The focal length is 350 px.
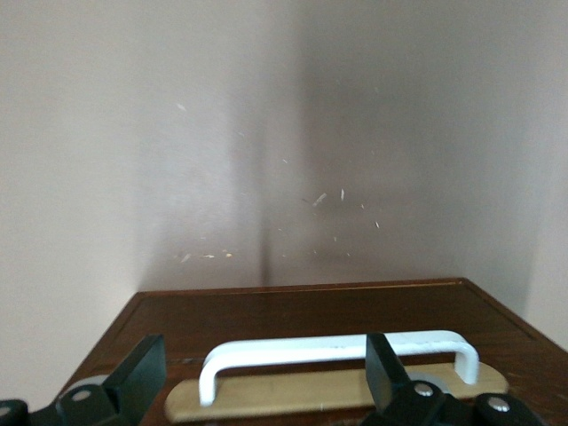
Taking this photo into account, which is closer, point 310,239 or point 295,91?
point 295,91

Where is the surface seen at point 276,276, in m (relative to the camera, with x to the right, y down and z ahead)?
(-0.011, 0.061, 0.351)

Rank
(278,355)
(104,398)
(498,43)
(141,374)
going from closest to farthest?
(104,398), (141,374), (278,355), (498,43)

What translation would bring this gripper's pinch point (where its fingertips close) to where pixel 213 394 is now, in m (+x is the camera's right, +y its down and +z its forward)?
(-0.032, 0.039, 0.031)

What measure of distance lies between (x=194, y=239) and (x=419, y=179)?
0.228m

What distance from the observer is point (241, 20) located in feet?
0.955

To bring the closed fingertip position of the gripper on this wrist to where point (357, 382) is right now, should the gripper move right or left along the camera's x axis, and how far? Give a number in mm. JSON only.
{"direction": "right", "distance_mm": 53}

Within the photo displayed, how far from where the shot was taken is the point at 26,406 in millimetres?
105

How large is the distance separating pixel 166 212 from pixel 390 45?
0.256 metres

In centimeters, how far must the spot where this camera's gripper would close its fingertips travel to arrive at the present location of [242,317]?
13.6

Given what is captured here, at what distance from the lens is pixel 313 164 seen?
1.070 feet

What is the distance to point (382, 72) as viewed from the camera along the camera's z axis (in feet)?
1.019

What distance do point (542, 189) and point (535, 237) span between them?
0.052 meters

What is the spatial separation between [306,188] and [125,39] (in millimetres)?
202

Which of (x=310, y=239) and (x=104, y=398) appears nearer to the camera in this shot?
(x=104, y=398)

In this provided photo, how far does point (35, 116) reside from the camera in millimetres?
297

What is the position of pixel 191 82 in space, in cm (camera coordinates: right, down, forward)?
(-8.4, -11.8, 30.0)

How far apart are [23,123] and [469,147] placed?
411mm

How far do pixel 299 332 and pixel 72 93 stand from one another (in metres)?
0.279

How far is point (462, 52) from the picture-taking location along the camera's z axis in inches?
12.28

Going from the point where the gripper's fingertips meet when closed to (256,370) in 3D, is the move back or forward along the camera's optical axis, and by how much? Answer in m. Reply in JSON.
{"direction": "forward", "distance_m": 0.058}

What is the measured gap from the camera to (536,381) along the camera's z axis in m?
0.217

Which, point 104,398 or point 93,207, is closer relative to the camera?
point 104,398

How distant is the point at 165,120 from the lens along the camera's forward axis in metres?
0.306

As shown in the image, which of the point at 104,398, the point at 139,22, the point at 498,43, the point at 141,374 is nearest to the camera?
the point at 104,398

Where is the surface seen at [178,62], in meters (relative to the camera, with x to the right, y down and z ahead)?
(-0.093, -0.133, 0.295)

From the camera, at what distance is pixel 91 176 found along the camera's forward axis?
31.2 cm
